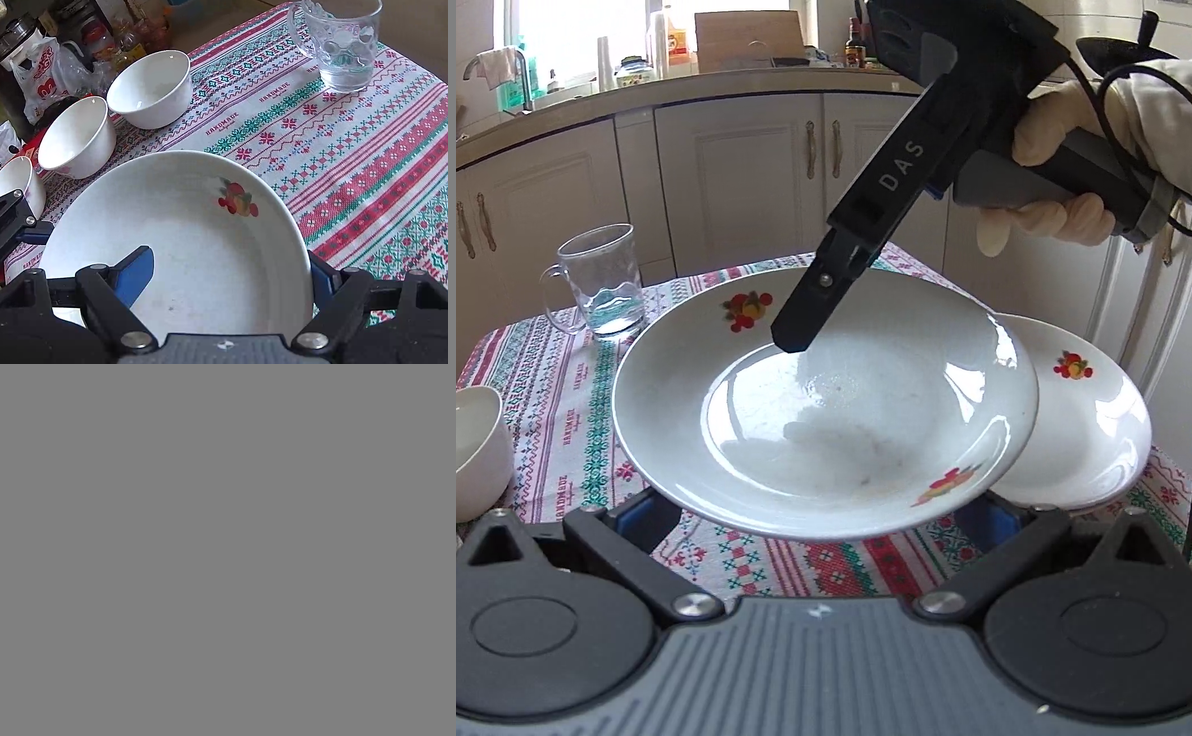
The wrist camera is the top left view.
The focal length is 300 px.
the white bowls at 152,89 z distance from camera:
0.38 m
distance the point at 221,267 to the white bowls at 152,89:
0.29 m
3D distance between the point at 398,167 and the point at 59,21:
1.64 m
depth to the point at 398,167:
0.24 m
viewer distance to the point at 421,234:
0.20 m
camera range to the point at 59,21:
1.23 m
